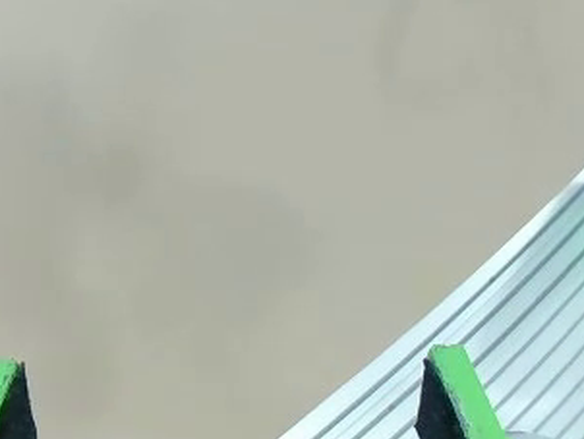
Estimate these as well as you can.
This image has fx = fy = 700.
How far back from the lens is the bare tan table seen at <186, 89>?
26.3 inches.
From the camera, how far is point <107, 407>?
23.5 inches.
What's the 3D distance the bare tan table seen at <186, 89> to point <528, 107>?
14.4 inches.
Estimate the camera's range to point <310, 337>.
25.2 inches.
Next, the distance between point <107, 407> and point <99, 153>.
9.3 inches.
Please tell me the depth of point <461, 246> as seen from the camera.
26.9 inches.
